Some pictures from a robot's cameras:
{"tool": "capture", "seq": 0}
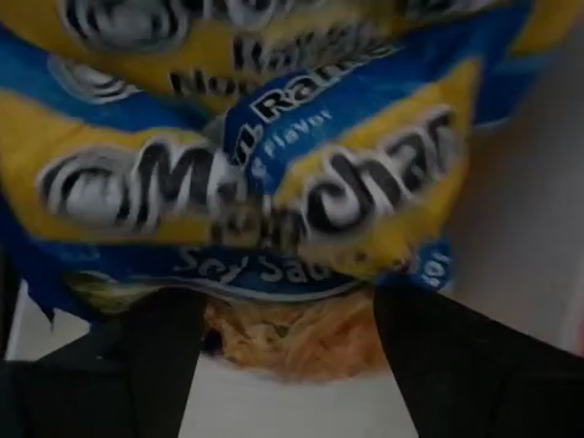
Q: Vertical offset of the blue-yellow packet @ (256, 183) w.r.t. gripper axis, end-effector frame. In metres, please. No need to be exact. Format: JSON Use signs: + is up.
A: {"up_m": 0.04}
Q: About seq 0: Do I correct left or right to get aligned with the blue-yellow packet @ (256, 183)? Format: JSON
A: {"answer": "left"}
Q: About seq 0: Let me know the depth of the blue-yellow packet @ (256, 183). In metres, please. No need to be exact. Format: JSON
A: {"answer_m": 0.06}
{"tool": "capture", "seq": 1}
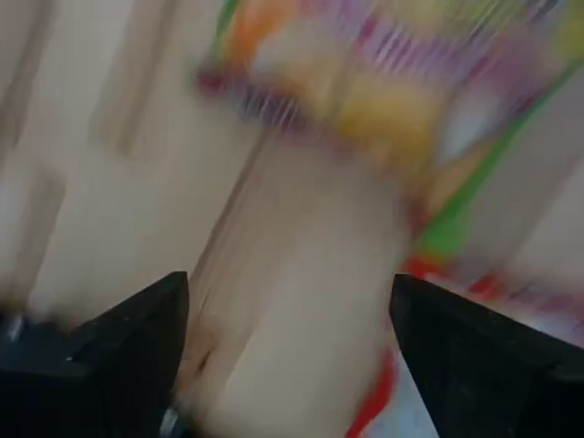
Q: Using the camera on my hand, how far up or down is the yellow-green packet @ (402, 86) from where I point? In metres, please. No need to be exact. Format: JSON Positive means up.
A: {"up_m": 0.05}
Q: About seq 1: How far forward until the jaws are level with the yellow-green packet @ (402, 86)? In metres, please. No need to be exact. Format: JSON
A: {"answer_m": 0.10}
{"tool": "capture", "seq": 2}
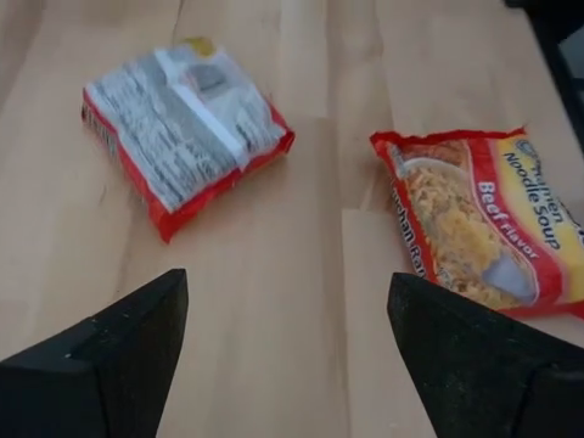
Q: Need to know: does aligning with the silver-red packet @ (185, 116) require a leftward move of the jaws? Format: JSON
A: {"answer": true}
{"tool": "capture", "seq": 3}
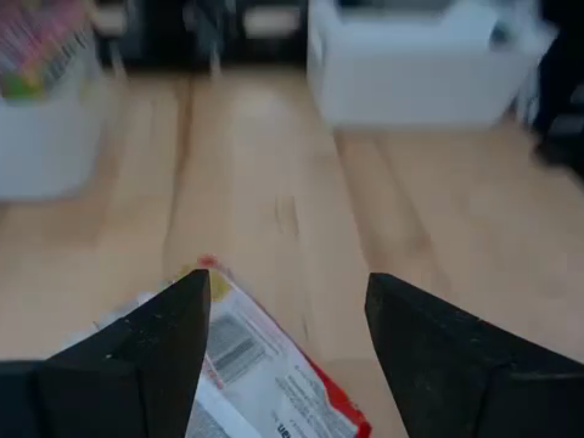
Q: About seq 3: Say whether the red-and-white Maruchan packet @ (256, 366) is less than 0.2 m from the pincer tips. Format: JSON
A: {"answer": true}
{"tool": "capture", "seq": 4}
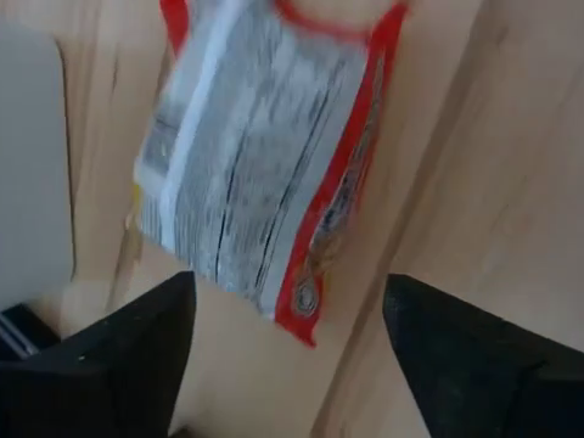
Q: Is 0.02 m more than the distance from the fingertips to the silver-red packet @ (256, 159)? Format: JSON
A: {"answer": false}
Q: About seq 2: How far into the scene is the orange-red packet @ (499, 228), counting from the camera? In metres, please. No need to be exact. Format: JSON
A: {"answer_m": 0.22}
